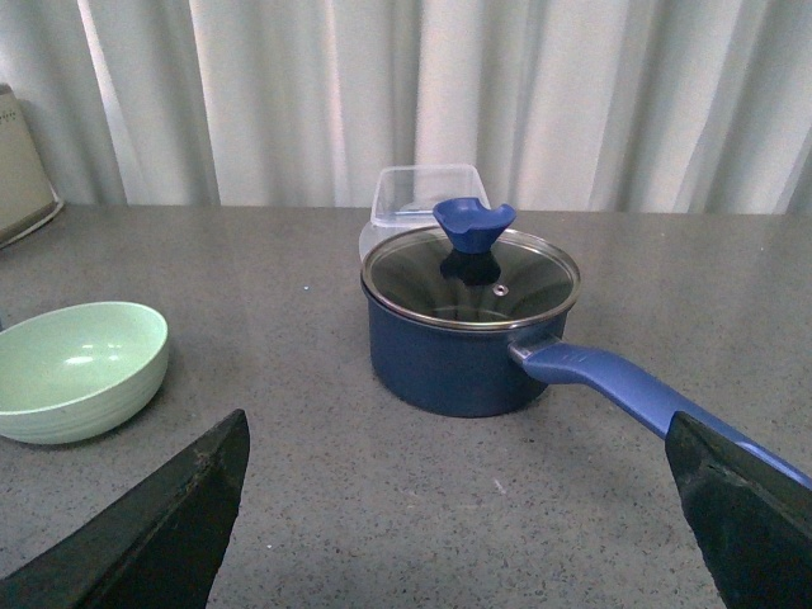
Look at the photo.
> In the photo, does the green bowl at (83, 367) appear to the left of the hand?
yes
> The long blue handle at (553, 362) within 9 cm of the fingers' ends?
no
> How far should I advance the hand so its fingertips are level with the green bowl at (83, 367)?
25.4 cm
